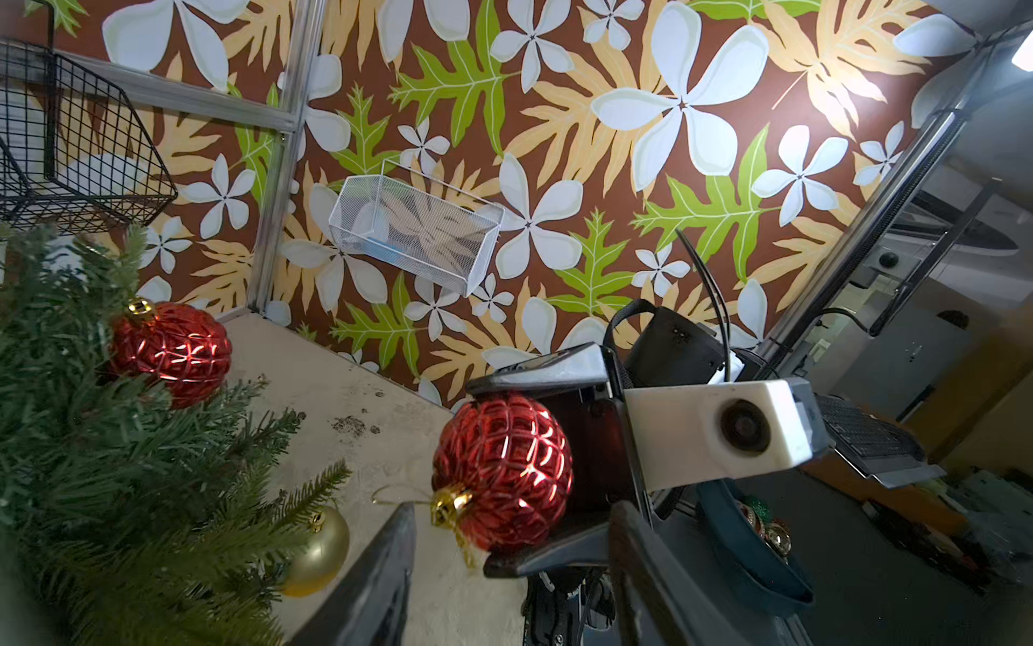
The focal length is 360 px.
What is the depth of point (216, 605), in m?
0.16
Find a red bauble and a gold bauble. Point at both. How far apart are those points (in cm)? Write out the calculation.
Red bauble: at (503, 447), depth ~ 12.3 cm
Gold bauble: at (313, 568), depth ~ 26.1 cm
Gap in the image plane ~ 19.0 cm
Depth gap = 26.1 - 12.3 = 13.8 cm
Total distance = sqrt(gap in the image plane**2 + depth gap**2) = sqrt(19.0**2 + 13.8**2) = 23.5 cm
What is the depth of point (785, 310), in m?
0.68
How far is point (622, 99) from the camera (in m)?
0.62
